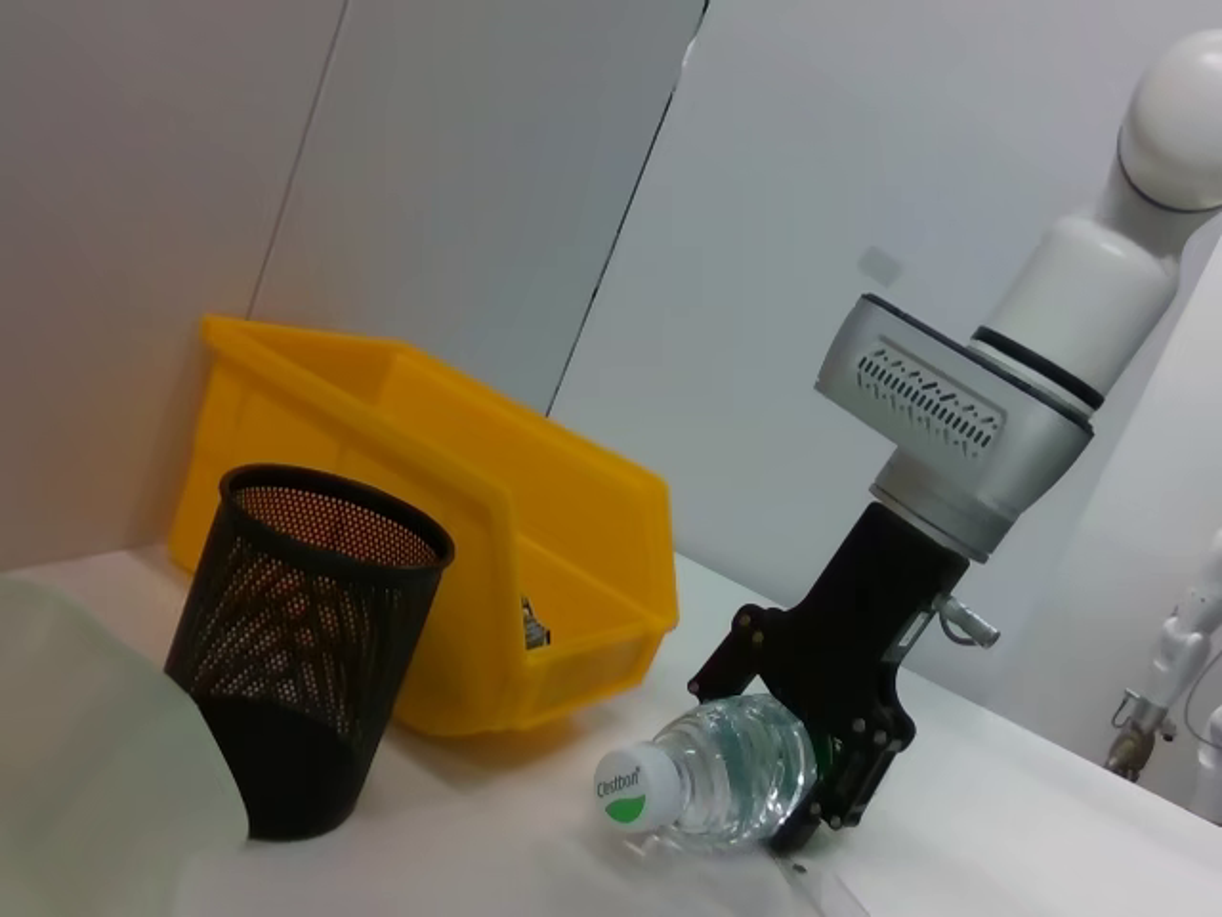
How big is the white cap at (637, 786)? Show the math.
True span ≈ 3.1 cm
Edge pixels: (626, 747), (650, 829)
Apparent span = √((650 - 626)² + (829 - 747)²) = 85 px
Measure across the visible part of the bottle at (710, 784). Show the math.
True span ≈ 6.1 cm
Edge pixels: (676, 718), (742, 843)
Apparent span = √((742 - 676)² + (843 - 718)²) = 141 px
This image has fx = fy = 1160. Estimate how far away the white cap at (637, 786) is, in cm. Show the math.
Depth = focal length · true span / apparent span = 1160 · 3.1 / 85 = 42.3 cm
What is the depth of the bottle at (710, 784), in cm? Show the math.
Depth = focal length · true span / apparent span = 1160 · 6.1 / 141 = 50.2 cm
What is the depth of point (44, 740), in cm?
34.7
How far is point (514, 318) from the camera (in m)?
0.810
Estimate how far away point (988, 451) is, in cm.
45.6
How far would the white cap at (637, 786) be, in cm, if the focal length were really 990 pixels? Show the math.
Depth = focal length · true span / apparent span = 990 · 3.1 / 85 = 36.1 cm
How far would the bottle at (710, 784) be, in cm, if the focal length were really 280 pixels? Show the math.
Depth = focal length · true span / apparent span = 280 · 6.1 / 141 = 12.1 cm
